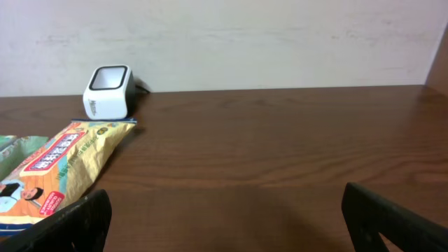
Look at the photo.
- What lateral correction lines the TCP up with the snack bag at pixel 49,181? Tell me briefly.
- 215 millimetres left, roughly.
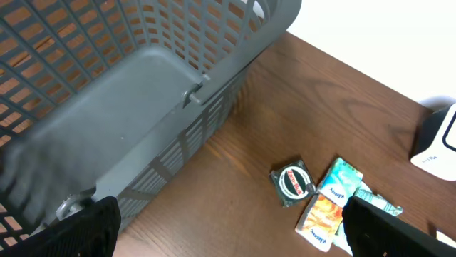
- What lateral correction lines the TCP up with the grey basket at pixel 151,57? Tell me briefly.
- 160 millimetres left, roughly.
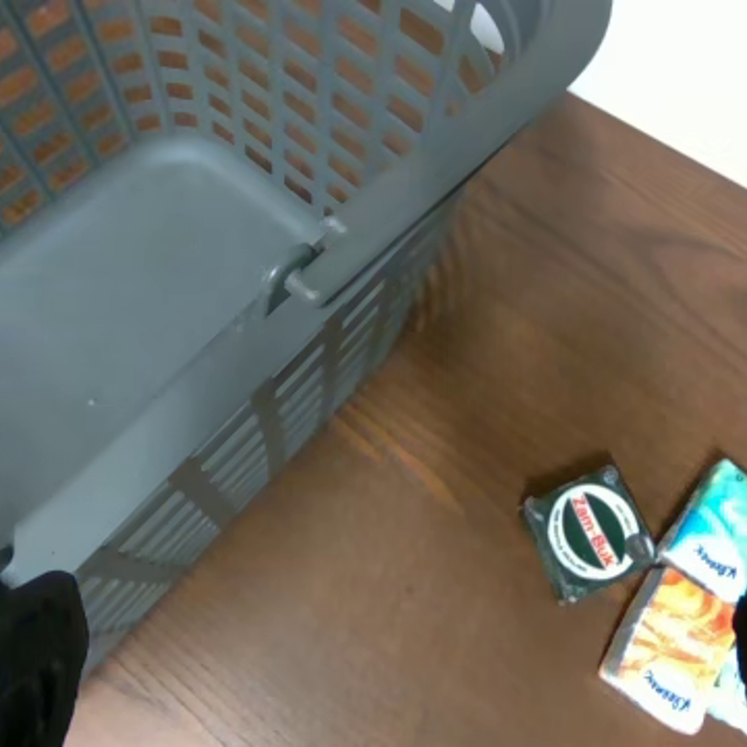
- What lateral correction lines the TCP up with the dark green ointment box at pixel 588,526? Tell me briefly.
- 109 millimetres right, roughly.
